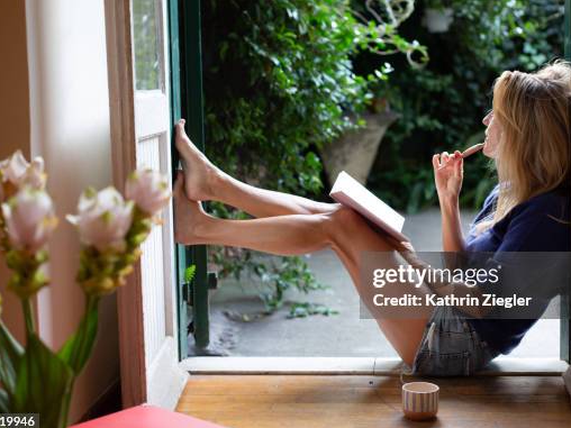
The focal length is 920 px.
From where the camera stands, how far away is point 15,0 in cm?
199

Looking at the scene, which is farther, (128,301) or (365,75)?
(365,75)

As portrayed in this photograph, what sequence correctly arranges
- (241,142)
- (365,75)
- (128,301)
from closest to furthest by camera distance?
(128,301)
(241,142)
(365,75)

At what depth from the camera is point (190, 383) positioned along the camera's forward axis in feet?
9.24

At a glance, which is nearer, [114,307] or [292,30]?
[114,307]

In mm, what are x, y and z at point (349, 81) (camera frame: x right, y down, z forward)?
(296, -619, 4282)

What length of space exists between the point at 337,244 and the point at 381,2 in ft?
10.7

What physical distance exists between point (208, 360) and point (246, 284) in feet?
6.84

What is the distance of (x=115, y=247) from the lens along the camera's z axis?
1243mm

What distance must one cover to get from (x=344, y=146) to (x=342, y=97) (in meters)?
2.03

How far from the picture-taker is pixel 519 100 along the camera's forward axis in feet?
8.67

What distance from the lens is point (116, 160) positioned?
2.27m

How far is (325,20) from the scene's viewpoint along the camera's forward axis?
13.3ft

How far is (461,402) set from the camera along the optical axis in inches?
102

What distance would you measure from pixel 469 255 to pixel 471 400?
0.43m

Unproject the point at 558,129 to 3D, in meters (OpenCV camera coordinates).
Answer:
(0.79, -0.24, 2.65)

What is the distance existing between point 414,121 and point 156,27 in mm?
4438

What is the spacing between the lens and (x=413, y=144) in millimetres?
7094

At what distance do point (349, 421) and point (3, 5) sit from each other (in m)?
1.36

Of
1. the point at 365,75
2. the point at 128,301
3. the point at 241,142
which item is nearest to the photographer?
the point at 128,301

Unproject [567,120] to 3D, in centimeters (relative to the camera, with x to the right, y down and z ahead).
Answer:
(81, -27, 264)

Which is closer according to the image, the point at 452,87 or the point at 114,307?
the point at 114,307

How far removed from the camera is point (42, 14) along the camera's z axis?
6.82 feet
